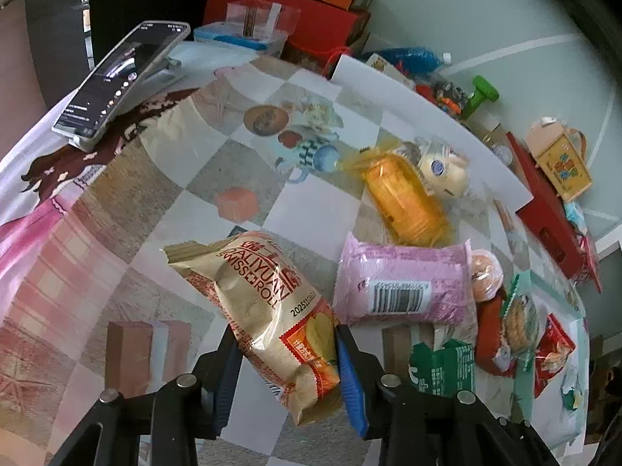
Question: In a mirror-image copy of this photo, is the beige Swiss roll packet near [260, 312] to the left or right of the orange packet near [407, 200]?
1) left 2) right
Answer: 2

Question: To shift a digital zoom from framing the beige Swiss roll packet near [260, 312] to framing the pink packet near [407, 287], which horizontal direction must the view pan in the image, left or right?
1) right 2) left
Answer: 1

